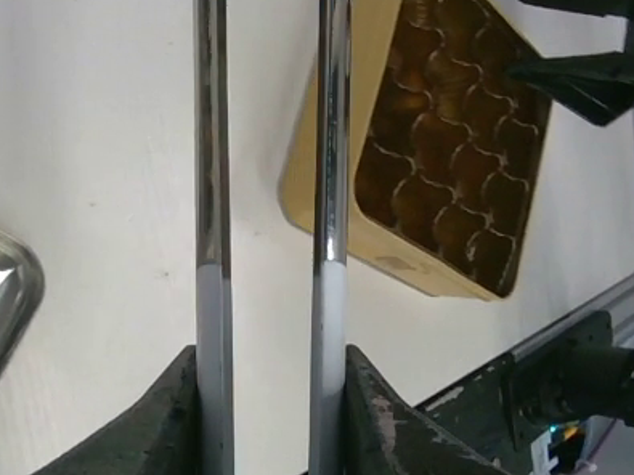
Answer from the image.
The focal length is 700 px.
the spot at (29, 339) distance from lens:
300 millimeters
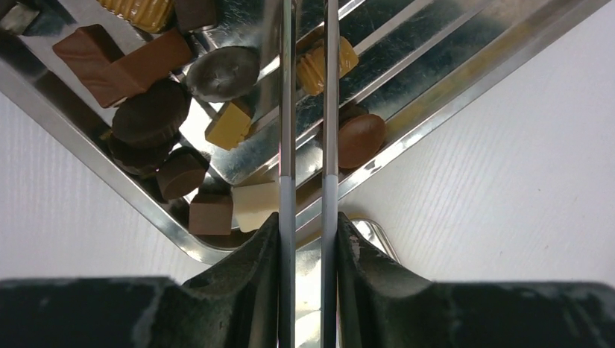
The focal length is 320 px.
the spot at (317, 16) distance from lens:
173 millimeters
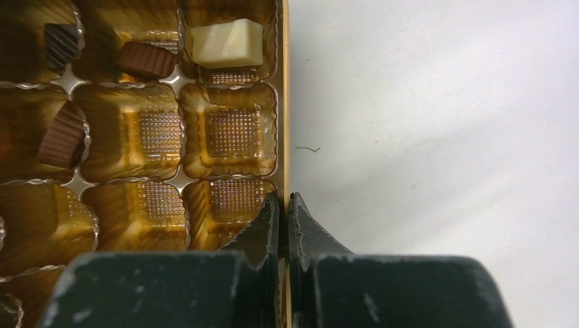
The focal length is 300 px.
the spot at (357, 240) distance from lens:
218 millimeters
